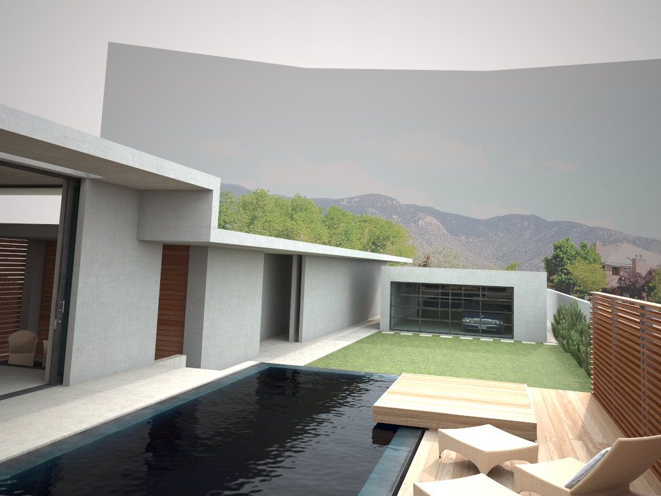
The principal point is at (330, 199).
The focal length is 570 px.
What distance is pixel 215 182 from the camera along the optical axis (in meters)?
10.2

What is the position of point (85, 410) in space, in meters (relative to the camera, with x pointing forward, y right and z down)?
(7.51, -3.23, 2.77)

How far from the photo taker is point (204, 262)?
13.0 metres

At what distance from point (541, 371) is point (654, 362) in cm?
1032

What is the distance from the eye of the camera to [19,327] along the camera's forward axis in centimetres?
1423

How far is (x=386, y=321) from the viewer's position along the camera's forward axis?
2468 cm

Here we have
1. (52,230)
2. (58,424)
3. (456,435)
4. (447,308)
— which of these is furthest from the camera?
(447,308)

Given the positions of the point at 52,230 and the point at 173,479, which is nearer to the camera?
the point at 173,479

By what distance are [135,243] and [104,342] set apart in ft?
5.93

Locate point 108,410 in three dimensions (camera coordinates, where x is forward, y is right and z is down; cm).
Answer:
(755, -294, 278)

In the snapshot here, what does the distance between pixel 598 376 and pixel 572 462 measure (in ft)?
15.3

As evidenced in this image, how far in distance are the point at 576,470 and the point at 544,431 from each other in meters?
2.37

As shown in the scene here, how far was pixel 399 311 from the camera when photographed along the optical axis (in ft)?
81.1

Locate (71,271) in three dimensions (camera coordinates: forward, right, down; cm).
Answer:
(918, -417, 115)

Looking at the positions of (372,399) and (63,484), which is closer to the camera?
(63,484)

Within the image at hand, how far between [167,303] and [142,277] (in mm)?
3001

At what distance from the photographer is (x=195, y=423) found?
23.3 ft

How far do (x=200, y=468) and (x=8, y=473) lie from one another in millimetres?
1736

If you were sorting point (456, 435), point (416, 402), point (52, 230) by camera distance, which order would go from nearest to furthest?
point (456, 435)
point (416, 402)
point (52, 230)

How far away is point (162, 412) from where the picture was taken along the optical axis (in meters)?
7.58

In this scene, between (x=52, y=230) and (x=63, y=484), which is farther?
(x=52, y=230)

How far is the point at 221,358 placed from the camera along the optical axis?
13.7m

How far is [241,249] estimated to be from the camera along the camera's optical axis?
581 inches
